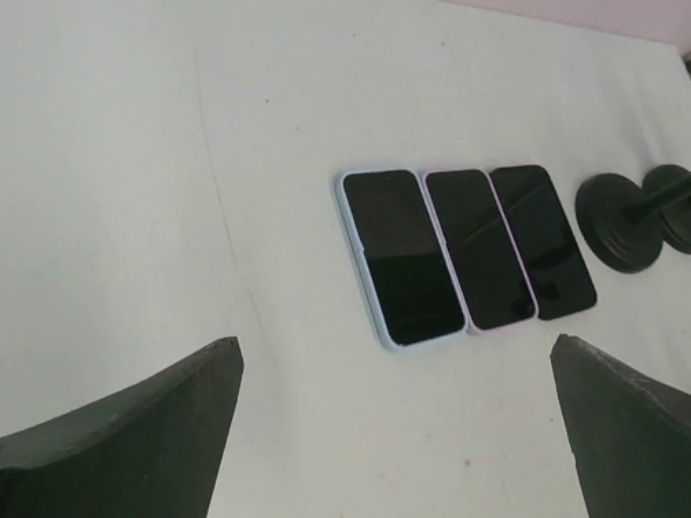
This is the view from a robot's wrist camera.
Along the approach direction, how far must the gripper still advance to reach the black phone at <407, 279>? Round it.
0.19m
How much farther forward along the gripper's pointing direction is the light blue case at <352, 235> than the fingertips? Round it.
0.21m
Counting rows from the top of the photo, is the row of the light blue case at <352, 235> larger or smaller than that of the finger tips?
smaller
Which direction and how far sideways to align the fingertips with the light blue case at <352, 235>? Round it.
0.04m to the left
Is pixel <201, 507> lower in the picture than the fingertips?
yes
